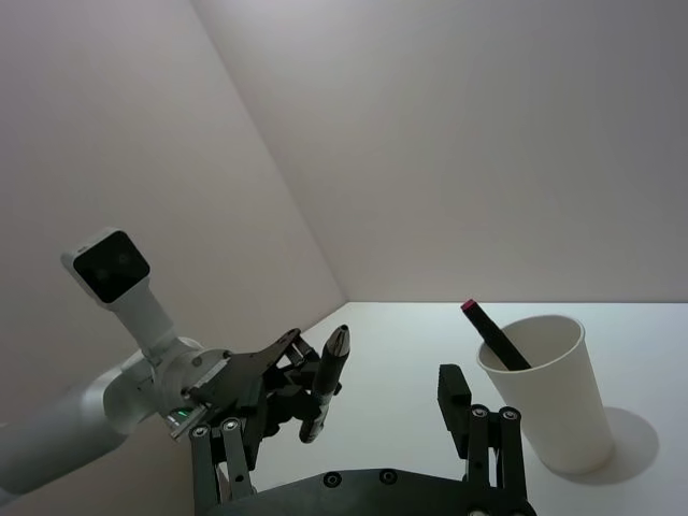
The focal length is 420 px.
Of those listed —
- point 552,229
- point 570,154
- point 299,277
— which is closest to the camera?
point 570,154

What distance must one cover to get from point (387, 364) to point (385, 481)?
2.017 feet

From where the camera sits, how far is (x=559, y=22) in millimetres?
439

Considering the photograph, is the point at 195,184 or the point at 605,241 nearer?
the point at 605,241

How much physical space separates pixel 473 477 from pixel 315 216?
3.101ft

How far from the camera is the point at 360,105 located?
731mm

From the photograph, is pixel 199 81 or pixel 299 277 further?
pixel 299 277

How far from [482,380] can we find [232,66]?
86.7cm

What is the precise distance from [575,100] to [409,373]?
1.389 feet

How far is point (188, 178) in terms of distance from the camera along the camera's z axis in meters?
0.919

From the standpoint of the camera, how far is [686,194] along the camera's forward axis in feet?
1.407

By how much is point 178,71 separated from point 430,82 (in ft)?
1.933

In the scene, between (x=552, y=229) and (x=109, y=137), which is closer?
(x=552, y=229)

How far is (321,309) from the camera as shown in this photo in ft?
3.633

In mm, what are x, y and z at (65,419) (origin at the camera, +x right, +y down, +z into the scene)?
(-271, 158, 410)

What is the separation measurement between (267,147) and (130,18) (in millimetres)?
377

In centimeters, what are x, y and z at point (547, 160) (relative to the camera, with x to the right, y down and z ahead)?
(25.8, -12.3, 52.7)

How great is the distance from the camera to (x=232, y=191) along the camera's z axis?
97.7 centimetres

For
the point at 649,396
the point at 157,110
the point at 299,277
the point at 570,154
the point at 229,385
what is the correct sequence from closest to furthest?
1. the point at 229,385
2. the point at 649,396
3. the point at 570,154
4. the point at 157,110
5. the point at 299,277

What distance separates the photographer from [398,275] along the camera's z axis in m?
0.904

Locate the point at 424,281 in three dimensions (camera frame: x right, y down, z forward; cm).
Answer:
(16.5, 4.5, 84.8)

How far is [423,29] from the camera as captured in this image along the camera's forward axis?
0.568 m

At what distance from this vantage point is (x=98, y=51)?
2.684 ft
